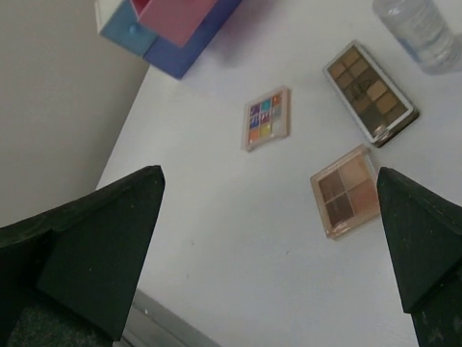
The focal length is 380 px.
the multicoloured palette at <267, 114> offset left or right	1.6 centimetres left
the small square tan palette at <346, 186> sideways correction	6.4 centimetres right
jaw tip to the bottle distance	20.1 centimetres
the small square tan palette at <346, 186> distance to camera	35.6 centimetres
